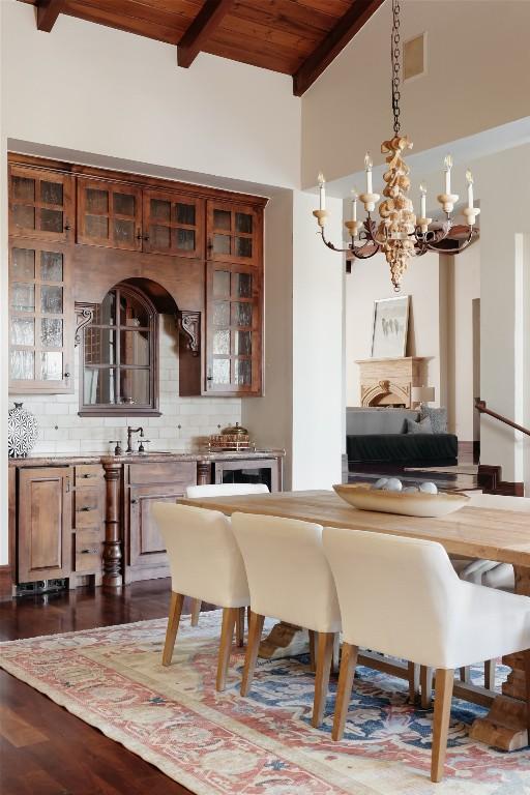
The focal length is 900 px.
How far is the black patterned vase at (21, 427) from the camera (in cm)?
580.9
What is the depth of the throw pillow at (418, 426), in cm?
1283.6
